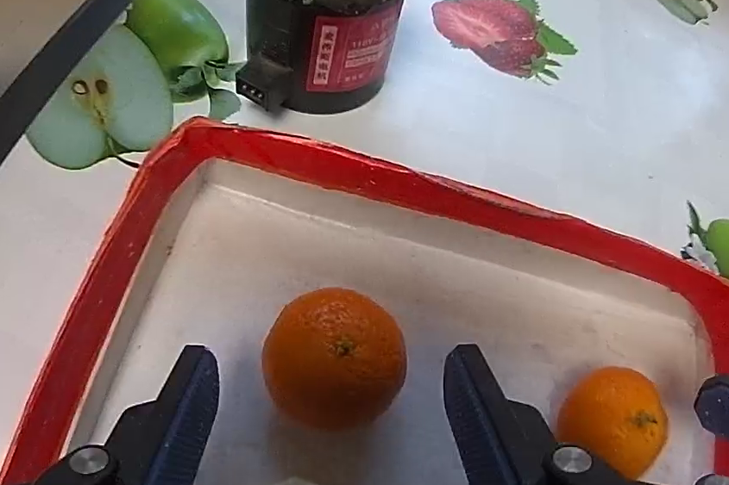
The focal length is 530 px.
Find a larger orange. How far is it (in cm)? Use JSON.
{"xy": [336, 359], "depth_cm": 11.9}
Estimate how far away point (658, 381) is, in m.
0.155
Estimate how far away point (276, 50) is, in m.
0.177
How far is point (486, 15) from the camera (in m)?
0.244
